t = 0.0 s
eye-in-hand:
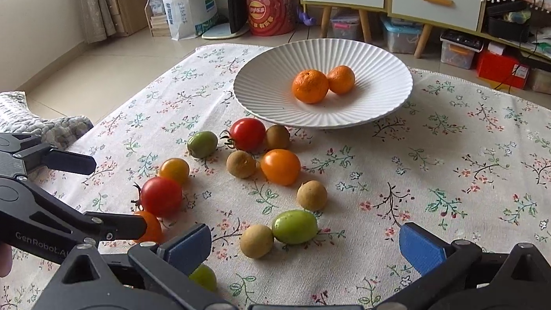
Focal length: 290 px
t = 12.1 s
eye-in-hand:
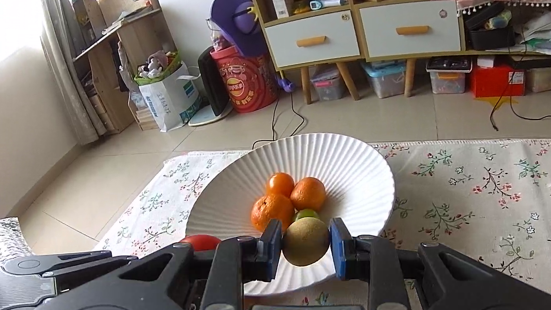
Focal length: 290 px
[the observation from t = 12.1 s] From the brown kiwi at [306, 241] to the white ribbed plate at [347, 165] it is 18.4 cm.
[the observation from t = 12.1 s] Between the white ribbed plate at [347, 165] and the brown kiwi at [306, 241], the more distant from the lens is the white ribbed plate.
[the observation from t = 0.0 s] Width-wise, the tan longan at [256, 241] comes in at 2.6 cm.
